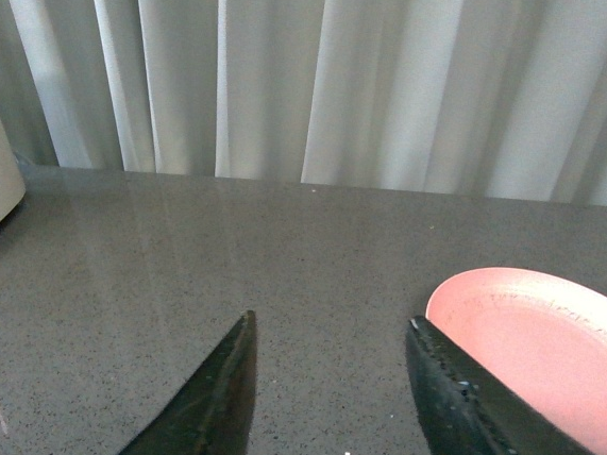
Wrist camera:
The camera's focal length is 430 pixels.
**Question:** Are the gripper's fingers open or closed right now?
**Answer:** The gripper is open, with a wide gap between its two fingers.

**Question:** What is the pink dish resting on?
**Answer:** A dark, speckled surface

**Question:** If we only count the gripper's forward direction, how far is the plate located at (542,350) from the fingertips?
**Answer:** 22.4 cm

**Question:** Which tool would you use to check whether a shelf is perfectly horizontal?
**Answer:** A spirit level

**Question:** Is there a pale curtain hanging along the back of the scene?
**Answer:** Yes, a pale grey curtain hangs across the back.

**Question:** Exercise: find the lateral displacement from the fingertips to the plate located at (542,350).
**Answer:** right: 23.8 cm

